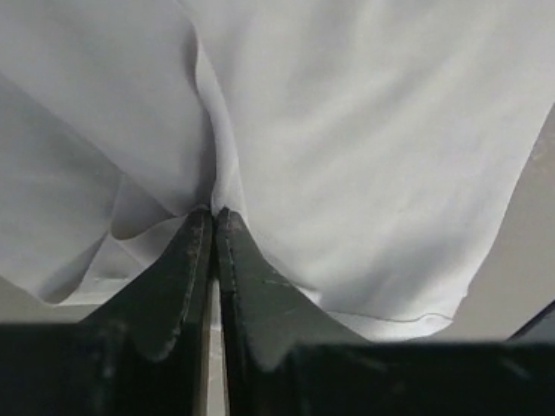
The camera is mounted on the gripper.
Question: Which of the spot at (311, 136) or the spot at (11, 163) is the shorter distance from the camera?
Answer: spot at (11, 163)

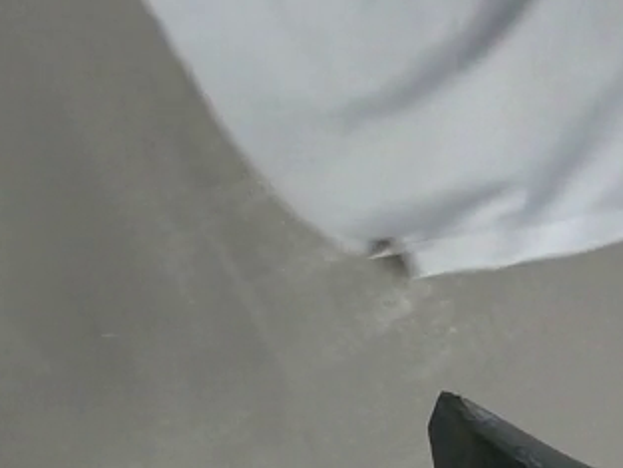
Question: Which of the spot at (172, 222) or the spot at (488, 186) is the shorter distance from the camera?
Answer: spot at (172, 222)

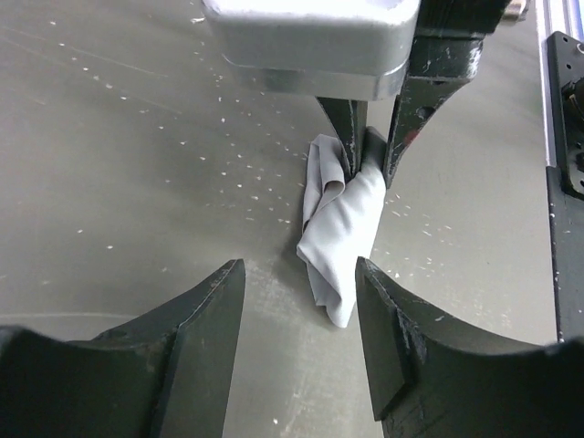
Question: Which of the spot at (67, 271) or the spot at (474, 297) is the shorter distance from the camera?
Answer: spot at (67, 271)

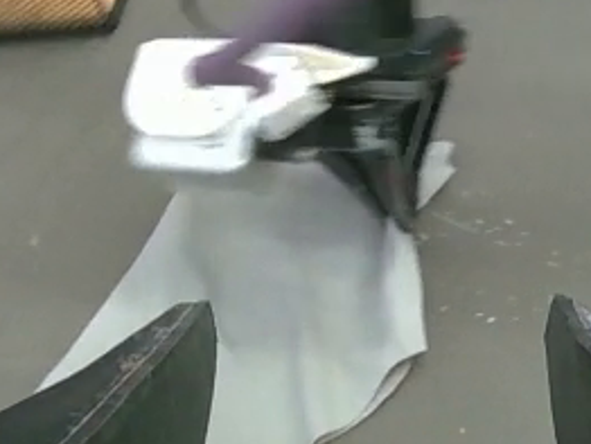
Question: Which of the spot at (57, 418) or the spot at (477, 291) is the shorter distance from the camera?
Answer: spot at (57, 418)

